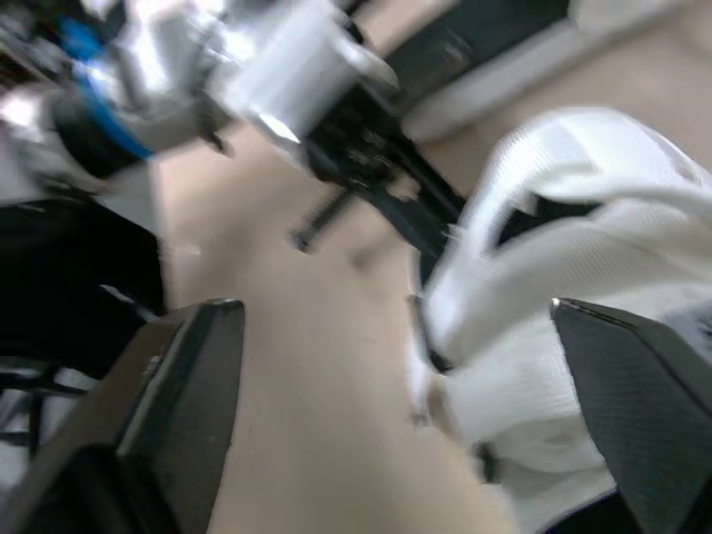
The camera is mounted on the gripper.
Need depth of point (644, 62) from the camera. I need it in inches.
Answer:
9.1
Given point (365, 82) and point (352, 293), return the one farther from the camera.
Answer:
point (352, 293)
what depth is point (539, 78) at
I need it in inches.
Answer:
9.7
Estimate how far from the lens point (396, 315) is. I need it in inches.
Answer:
8.8
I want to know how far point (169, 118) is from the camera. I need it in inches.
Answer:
9.4
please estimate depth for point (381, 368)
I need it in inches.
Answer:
8.5
